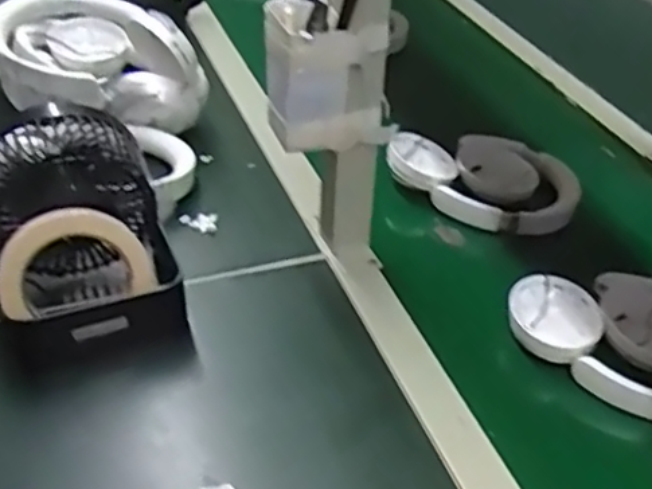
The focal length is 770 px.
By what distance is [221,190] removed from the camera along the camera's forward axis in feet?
2.660

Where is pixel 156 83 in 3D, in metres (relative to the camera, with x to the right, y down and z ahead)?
(-0.175, -0.167, 0.835)

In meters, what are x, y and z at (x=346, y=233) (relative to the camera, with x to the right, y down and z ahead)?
(0.019, -0.010, 0.726)

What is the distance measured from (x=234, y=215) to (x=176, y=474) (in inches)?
11.70

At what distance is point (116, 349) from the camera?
61.0 cm

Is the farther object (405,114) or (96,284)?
(405,114)

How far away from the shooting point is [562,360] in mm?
624

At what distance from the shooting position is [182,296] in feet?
2.063

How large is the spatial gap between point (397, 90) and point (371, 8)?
0.559 m

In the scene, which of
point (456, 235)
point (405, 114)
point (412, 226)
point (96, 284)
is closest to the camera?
point (96, 284)

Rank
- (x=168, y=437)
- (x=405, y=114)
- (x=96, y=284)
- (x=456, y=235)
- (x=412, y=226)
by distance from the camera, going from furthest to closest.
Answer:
1. (x=405, y=114)
2. (x=412, y=226)
3. (x=456, y=235)
4. (x=96, y=284)
5. (x=168, y=437)

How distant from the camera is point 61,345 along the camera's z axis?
0.589 meters

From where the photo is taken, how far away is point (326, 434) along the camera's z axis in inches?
23.20

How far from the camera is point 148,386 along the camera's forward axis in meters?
0.606

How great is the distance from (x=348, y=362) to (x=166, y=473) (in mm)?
159

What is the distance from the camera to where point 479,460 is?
54.5cm

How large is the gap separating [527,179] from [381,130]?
0.241 m

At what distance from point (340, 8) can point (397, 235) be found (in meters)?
0.350

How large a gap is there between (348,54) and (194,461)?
32.8cm

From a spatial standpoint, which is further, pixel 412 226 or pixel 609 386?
pixel 412 226

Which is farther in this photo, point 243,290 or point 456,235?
point 456,235

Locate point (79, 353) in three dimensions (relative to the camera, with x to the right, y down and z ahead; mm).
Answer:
(-184, 83, 598)

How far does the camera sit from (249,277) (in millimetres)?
700
